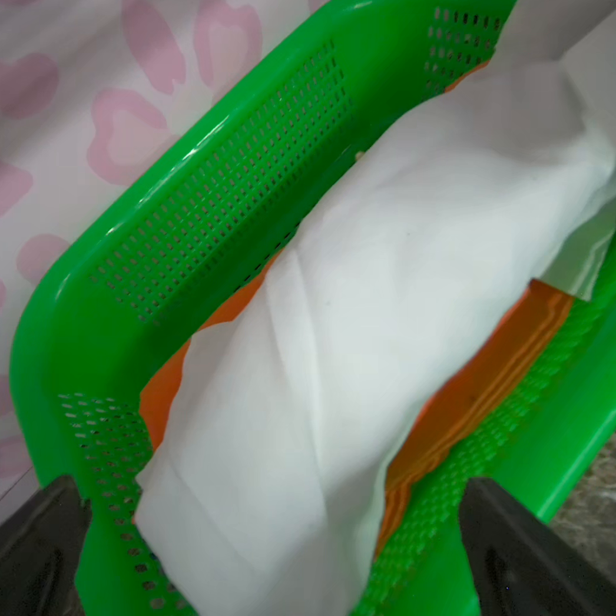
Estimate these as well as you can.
How far must you still advance to be level with the white fabric shorts at 392,289? Round it. 7 cm
What is the fingertip distance to the folded bright orange cloth at 503,361? Round it. 15 cm
how far sideways is the white fabric shorts at 392,289 from the tool tip
Round it. Right: 4 cm
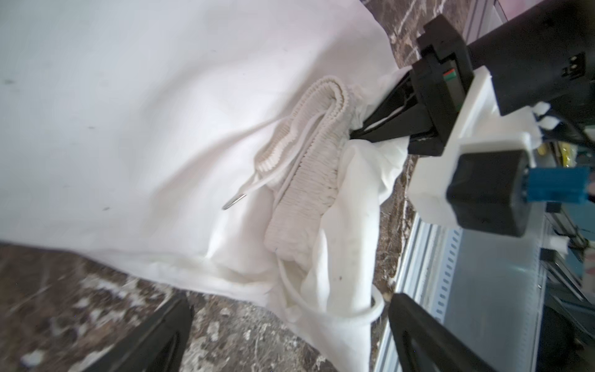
How far must you still advance to be level with the thin drawstring at 254,186? Round it. 10 cm
What is the fingertip distance to the gathered waistband at 309,180? Round it. 10 cm
how far sideways is the thin drawstring at 254,186 from the tool tip
Round it. Left: 3 cm
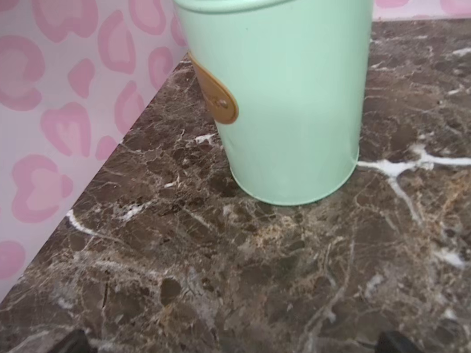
How far must you still advance to be level with the mint green pen cup at 273,71? Round it. 9 cm
how far sideways is the mint green pen cup at 273,71 from the tool tip
Round it. Right: 2 cm
